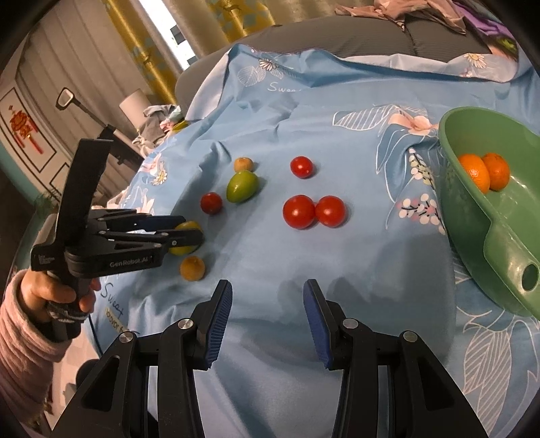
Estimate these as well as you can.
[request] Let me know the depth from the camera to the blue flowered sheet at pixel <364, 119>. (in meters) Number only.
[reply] 0.229
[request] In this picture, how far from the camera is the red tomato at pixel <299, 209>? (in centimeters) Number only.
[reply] 18.3
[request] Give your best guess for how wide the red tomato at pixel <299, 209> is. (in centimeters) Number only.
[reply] 3.0
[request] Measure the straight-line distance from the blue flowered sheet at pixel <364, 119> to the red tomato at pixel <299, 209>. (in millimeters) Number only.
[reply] 172
